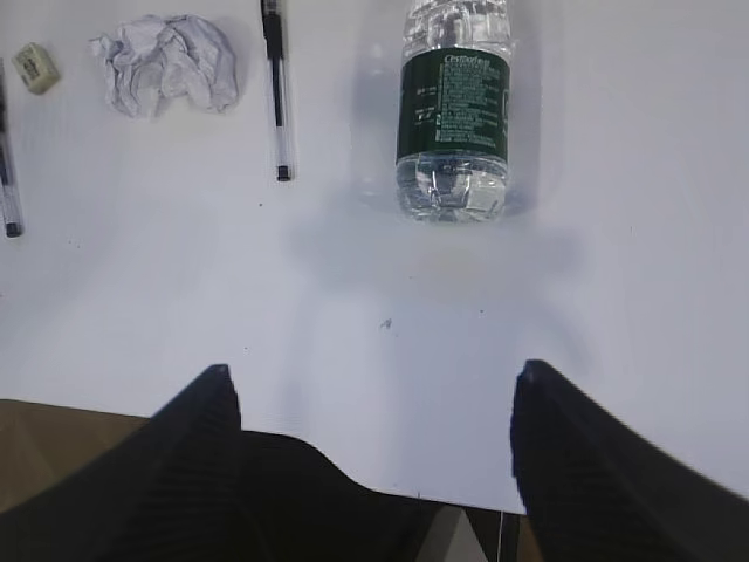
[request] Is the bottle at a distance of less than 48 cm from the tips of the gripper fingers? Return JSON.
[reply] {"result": true}
